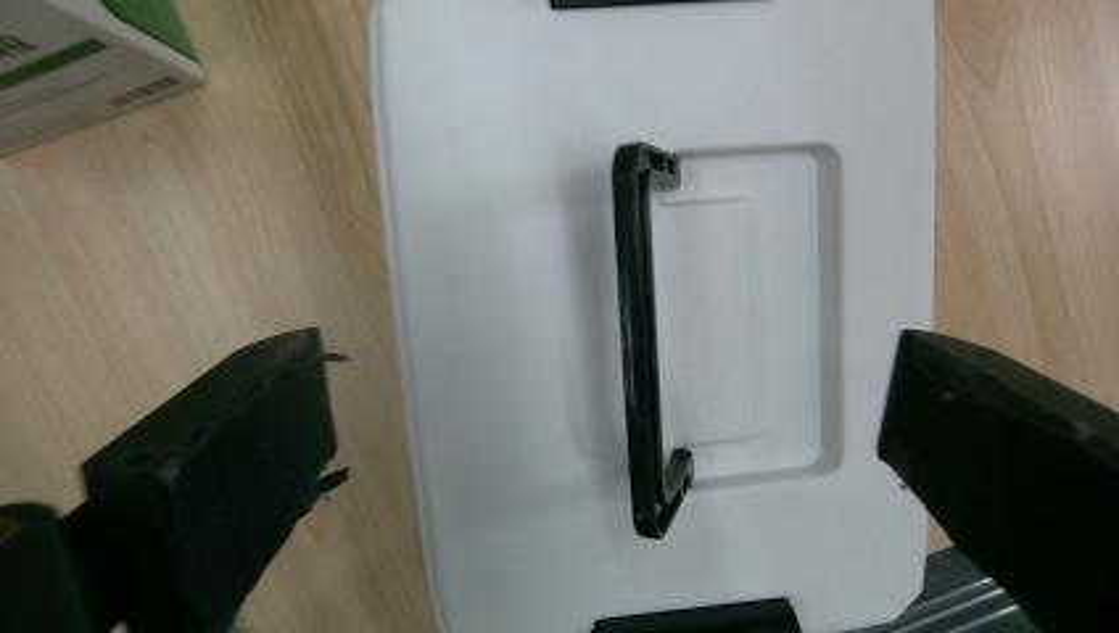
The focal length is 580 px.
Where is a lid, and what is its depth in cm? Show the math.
Position in the image: (489, 199)
Opposite edges: (397, 316), (932, 316)
Apparent span = 932 - 397 = 535 px
Physical span ≈ 17.3 cm
Distance from the camera = focal length · physical span / apparent span = 580 · 17.3 / 535 = 18.8 cm
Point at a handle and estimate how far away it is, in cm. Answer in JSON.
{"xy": [639, 328], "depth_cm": 14.8}
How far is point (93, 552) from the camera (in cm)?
5.6
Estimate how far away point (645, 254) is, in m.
0.147
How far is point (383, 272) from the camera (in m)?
0.201
